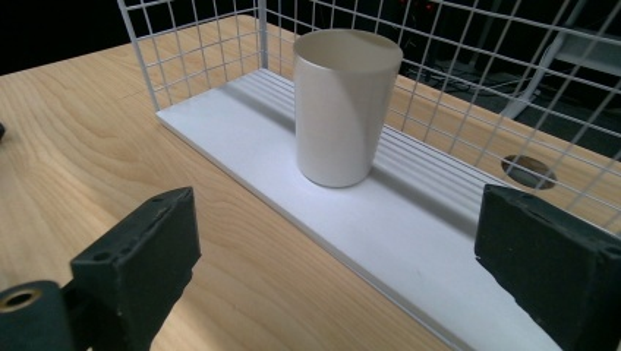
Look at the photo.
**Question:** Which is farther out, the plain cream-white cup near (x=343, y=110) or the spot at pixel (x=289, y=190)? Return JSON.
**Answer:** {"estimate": "spot at pixel (x=289, y=190)"}

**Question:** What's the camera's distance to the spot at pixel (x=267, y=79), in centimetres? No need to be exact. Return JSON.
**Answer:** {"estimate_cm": 39}

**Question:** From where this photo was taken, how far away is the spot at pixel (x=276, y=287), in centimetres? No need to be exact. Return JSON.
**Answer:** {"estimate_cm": 22}

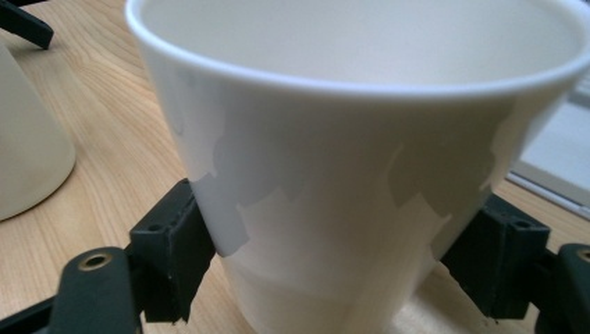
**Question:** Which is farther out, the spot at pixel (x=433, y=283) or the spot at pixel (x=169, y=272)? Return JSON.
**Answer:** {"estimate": "spot at pixel (x=433, y=283)"}

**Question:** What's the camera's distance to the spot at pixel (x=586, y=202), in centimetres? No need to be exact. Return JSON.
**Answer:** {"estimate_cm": 14}

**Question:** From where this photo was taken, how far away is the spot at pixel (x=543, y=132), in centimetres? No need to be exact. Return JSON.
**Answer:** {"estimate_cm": 17}

